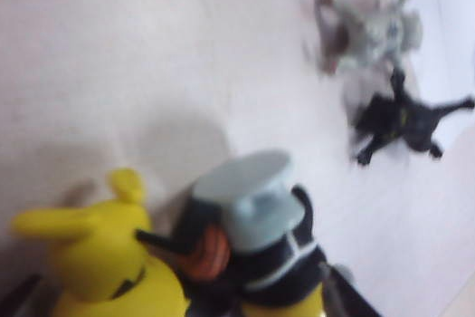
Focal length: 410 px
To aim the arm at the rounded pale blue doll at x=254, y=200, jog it 2cm right and 0cm up.
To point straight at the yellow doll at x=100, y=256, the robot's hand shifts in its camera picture up.
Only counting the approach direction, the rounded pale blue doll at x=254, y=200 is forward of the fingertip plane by 3cm.
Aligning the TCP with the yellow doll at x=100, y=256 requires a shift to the left.
